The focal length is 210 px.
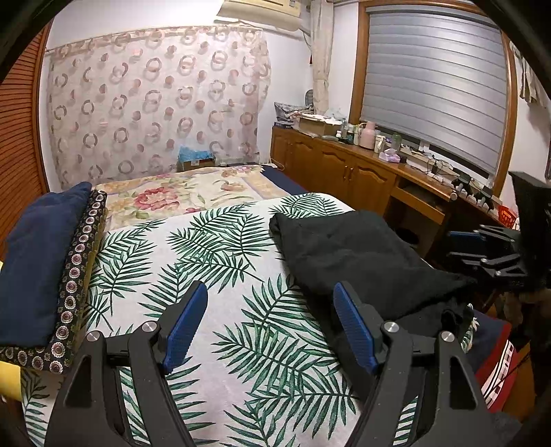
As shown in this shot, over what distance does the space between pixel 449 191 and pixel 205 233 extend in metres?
1.385

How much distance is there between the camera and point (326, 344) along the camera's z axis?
7.80 inches

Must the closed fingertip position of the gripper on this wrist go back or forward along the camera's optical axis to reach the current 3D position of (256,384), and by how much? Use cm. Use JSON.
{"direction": "forward", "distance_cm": 2.7}

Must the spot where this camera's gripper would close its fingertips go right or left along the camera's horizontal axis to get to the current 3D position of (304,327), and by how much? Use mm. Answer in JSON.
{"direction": "right", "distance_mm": 38}

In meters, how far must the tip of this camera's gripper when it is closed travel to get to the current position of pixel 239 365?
0.104

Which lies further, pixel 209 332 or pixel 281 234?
pixel 281 234

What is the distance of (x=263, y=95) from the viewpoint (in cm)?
179.0

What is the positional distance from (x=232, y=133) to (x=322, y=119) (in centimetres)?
84.4

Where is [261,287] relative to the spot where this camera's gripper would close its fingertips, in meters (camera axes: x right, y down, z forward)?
(-0.011, 0.034, 0.129)

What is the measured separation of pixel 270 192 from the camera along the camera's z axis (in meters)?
1.118

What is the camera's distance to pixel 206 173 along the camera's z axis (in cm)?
127.1

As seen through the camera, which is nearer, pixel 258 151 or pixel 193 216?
pixel 193 216

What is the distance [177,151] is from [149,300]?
183.7cm

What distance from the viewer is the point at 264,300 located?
24.2 centimetres

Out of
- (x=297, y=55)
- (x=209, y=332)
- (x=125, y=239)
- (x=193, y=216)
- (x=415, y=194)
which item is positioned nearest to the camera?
(x=209, y=332)

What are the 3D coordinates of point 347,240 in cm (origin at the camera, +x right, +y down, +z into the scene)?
(11.8, 1.3, 31.4)

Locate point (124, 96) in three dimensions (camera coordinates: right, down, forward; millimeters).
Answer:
(-1208, -1126, 1191)

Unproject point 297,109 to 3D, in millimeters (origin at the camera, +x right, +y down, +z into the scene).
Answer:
(272, -1225, 1870)

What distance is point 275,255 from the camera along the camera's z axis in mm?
312

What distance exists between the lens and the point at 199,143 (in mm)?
1773

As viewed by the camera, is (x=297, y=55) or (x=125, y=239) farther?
(x=297, y=55)

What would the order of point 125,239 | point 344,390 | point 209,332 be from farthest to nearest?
1. point 125,239
2. point 209,332
3. point 344,390

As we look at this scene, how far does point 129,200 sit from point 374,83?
6.713 feet

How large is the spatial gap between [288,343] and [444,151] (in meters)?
1.705

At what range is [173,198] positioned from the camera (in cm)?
100.0

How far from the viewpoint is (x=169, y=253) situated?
28.9 cm

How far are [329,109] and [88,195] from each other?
2117mm
